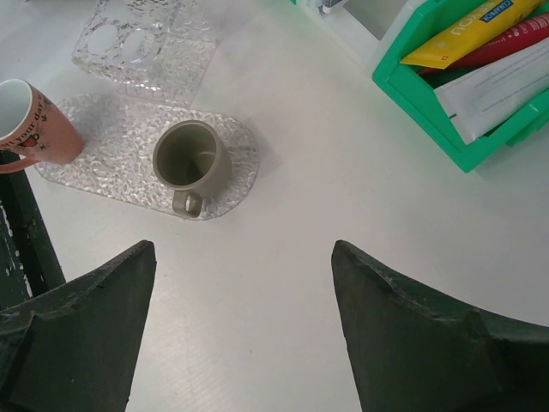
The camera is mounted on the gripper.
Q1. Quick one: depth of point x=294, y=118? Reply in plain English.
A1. I'd estimate 37.9 centimeters.

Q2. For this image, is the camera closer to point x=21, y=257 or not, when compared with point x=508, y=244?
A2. no

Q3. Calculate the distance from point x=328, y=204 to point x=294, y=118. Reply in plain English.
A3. 9.7 centimeters or so.

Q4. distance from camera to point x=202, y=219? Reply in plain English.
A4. The depth is 36.4 centimeters.

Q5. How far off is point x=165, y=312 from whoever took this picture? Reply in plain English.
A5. Somewhere near 34.5 centimeters.

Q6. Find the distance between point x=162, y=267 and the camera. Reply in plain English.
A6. It's roughly 35.9 centimeters from the lens.

